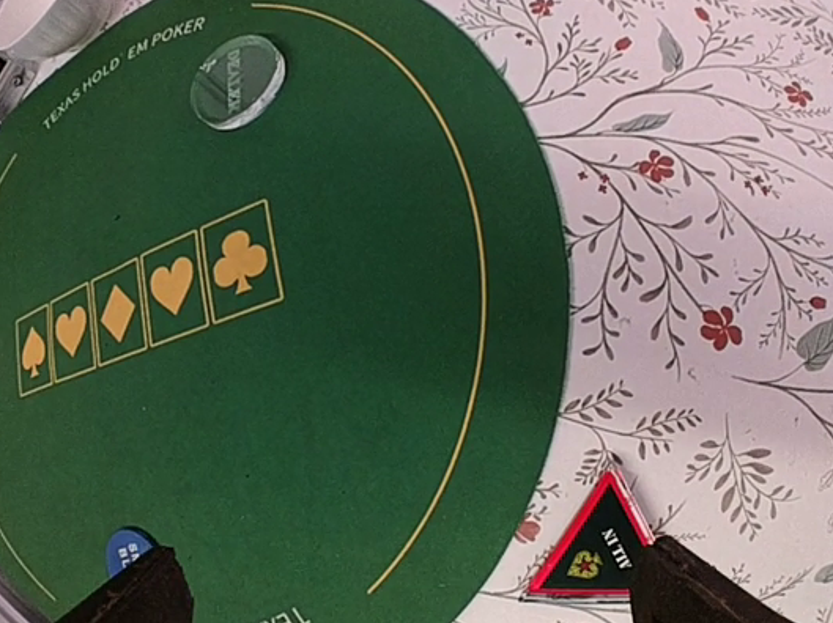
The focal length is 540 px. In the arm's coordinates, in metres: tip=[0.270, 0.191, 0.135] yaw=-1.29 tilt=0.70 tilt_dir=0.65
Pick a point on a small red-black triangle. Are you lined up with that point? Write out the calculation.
Small red-black triangle: at (592, 564)
Where the gripper would land, going straight down: (496, 489)
Error right in the picture ≈ 0.041 m
Error up in the picture ≈ -0.033 m
Picture right, in the arm's axes = (cos(yaw), sin(yaw)) = (cos(-1.29), sin(-1.29)) = (0.277, -0.961)
Picture up, in the arm's axes = (-sin(yaw), cos(yaw)) = (0.961, 0.277)
Move = error right * picture right + error up * picture up = 0.041 * (0.277, -0.961) + (-0.033) * (0.961, 0.277) = (-0.020, -0.049) m
Target = tip + move = (0.270, 0.191) + (-0.020, -0.049) = (0.250, 0.142) m
Length of the move = sqrt((-0.020)^2 + (-0.049)^2) = 0.053 m
Lined up (within 0.02 m)? 0.053 >= 0.02, so no
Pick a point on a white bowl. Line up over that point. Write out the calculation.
White bowl: at (57, 5)
Where the gripper would land, going straight down: (496, 489)
Error right in the picture ≈ -0.271 m
Error up in the picture ≈ 0.303 m
Picture right, in the arm's axes = (cos(yaw), sin(yaw)) = (cos(-1.29), sin(-1.29)) = (0.277, -0.961)
Picture up, in the arm's axes = (-sin(yaw), cos(yaw)) = (0.961, 0.277)
Move = error right * picture right + error up * picture up = -0.271 * (0.277, -0.961) + 0.303 * (0.961, 0.277) = (0.216, 0.344) m
Target = tip + move = (0.270, 0.191) + (0.216, 0.344) = (0.486, 0.535) m
Length of the move = sqrt(0.216^2 + 0.344^2) = 0.406 m
Lined up before the move (within 0.02 m)? 0.406 >= 0.02, so no
